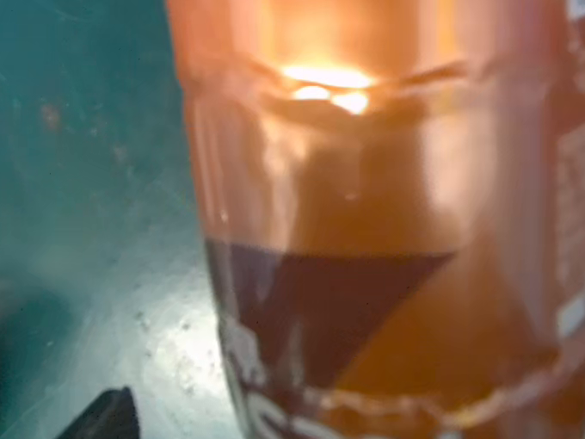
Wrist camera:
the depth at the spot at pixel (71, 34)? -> 13.1 cm
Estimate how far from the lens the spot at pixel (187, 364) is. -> 14.4 cm
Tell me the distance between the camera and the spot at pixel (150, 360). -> 14.7 cm
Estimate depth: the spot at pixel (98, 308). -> 14.8 cm
